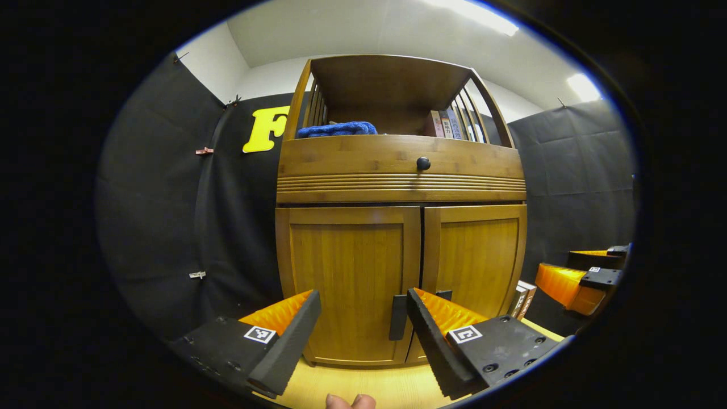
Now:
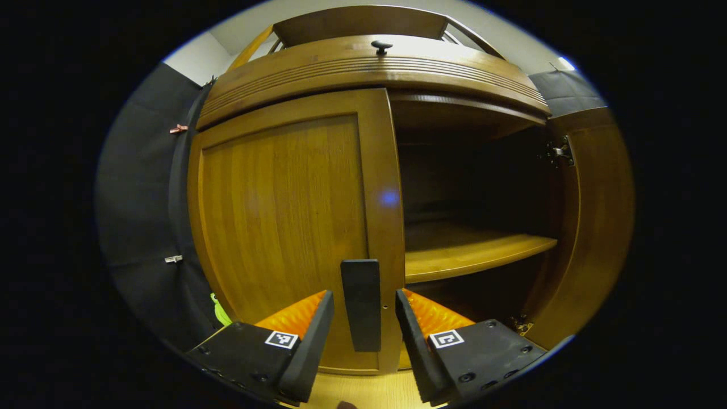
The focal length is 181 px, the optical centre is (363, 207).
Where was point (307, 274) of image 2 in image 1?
[367, 302]
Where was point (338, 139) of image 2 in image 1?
[392, 238]
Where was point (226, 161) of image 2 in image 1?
[316, 238]
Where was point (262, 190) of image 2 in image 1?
[346, 260]
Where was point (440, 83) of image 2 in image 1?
[454, 199]
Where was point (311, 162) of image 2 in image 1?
[377, 248]
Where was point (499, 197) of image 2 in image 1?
hidden
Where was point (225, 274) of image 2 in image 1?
hidden
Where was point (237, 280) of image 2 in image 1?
hidden
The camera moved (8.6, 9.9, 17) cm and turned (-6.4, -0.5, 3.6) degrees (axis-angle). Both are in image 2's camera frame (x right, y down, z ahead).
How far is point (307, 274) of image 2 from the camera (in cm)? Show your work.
In image 1: (367, 302)
Lens distortion: too large to triangulate
Depth ≈ 17.9 cm
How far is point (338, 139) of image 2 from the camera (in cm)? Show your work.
In image 1: (392, 238)
Lens distortion: too large to triangulate
Depth ≈ 16.6 cm
